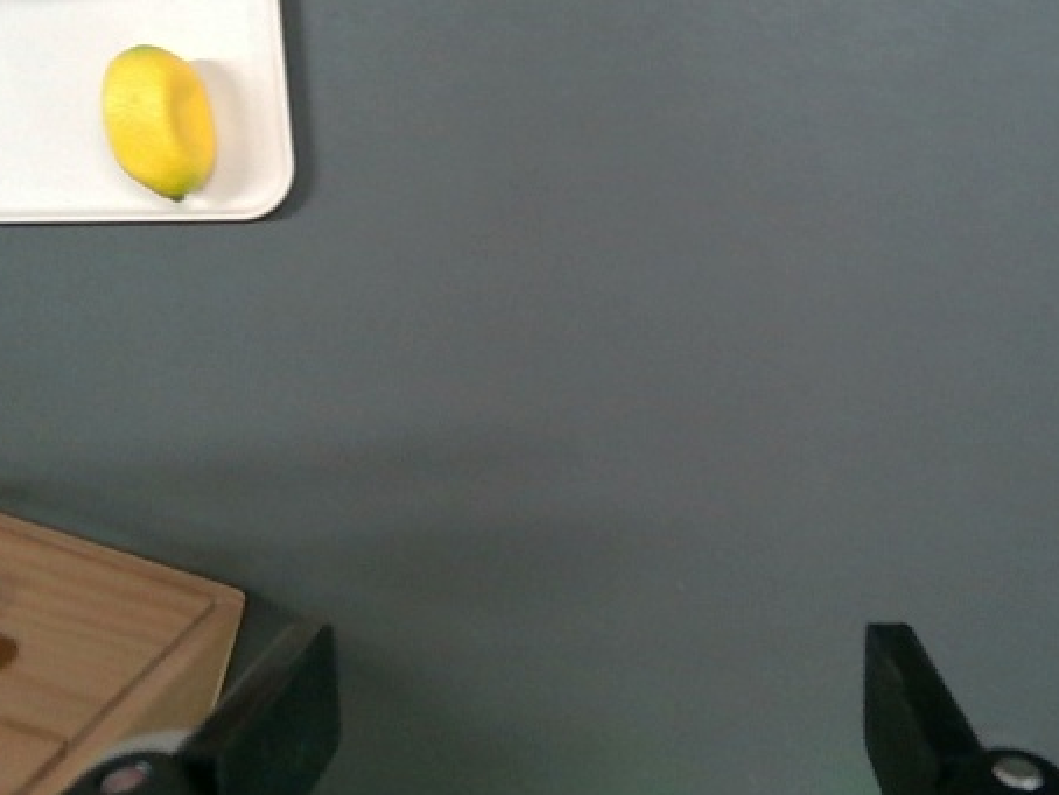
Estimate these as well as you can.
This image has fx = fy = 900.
What's the end-to-end length of the yellow fruit, in centimetres? Roughly 8.7cm.
What's the z-distance of the yellow fruit from the camera, in centimetres? 49.4cm from the camera.
